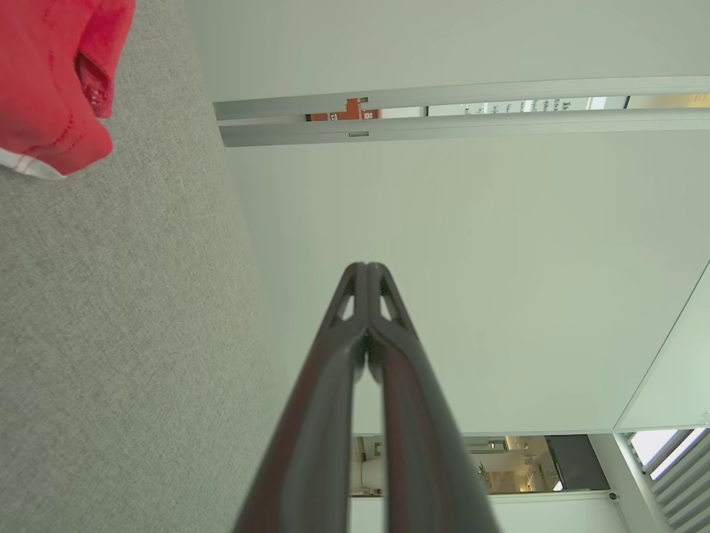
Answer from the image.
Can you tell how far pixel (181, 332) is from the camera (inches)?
Somewhere near 10.1 inches.
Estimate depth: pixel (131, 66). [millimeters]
Roughly 210 millimeters.
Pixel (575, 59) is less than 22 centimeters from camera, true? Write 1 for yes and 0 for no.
0
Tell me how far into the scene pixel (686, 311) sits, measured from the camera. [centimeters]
I'd say 83.0 centimeters.
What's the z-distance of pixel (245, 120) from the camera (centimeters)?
The camera is 62.4 centimeters from pixel (245, 120).
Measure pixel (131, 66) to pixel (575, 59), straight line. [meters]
0.605 meters or so.
